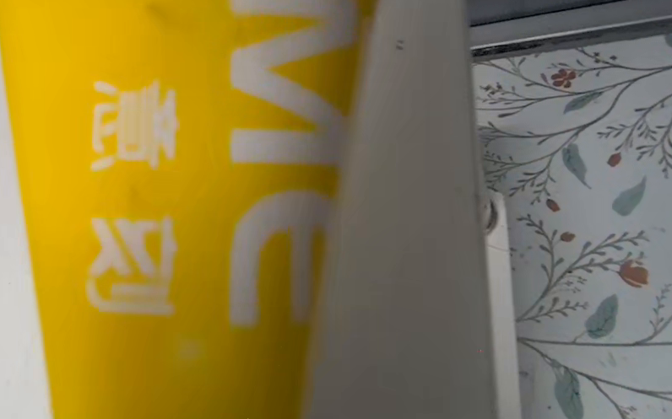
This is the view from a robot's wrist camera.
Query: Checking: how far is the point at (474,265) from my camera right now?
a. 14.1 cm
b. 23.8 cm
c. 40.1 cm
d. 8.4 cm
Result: a
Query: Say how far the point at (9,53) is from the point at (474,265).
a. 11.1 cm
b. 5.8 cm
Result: a
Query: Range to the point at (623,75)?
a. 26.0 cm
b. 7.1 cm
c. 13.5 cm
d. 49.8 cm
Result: d
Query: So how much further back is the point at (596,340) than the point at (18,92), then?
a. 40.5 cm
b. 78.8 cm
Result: a
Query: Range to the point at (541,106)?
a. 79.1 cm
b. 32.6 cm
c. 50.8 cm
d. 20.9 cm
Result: c
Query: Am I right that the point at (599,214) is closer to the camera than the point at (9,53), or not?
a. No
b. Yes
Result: a
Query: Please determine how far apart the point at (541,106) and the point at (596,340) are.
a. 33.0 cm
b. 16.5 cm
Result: b
